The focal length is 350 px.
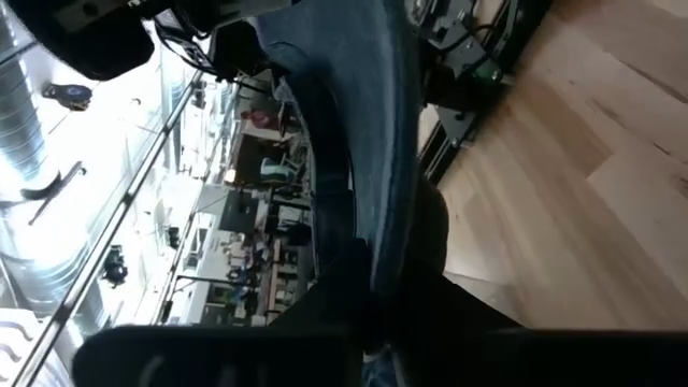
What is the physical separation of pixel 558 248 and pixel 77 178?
12.438ft

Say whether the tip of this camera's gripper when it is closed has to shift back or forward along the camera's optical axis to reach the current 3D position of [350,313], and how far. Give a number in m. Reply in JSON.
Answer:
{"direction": "back", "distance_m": 0.048}

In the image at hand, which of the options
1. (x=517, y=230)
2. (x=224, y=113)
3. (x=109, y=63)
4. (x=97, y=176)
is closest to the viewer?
(x=109, y=63)

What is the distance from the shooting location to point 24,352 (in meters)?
2.445

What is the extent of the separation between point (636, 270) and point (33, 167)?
3.354 meters

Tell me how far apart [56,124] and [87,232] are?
0.977m

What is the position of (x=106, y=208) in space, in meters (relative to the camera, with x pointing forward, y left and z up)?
(3.417, 2.372, -0.114)

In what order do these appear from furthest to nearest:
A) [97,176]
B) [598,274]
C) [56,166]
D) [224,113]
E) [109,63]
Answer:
[224,113]
[97,176]
[56,166]
[598,274]
[109,63]

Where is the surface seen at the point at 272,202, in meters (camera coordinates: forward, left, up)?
(4.563, 0.966, -0.081)

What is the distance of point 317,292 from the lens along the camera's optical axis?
0.227 ft

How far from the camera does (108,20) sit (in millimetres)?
169

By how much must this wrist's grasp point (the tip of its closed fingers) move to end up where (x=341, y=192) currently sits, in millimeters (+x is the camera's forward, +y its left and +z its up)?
(32, 12, 20)

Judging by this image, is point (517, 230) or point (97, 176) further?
point (97, 176)

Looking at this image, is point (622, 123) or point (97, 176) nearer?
point (622, 123)

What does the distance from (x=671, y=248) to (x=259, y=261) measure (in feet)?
14.001

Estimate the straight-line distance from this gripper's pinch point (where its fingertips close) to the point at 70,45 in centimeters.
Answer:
17.2

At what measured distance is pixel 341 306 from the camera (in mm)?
64

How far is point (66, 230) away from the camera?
2921 mm

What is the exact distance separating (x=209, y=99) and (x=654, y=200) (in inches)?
193.87

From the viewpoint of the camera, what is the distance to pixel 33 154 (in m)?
2.462

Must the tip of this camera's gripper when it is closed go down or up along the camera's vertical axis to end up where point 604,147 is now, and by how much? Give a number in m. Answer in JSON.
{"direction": "up", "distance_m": 0.063}

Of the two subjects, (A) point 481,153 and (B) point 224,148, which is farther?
(B) point 224,148

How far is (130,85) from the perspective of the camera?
3.731 m

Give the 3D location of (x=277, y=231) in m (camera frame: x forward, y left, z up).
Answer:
(4.351, 0.854, -0.439)

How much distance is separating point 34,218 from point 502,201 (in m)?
3.374

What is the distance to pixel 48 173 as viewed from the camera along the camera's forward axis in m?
2.658

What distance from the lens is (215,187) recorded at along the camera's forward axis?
4.491 meters
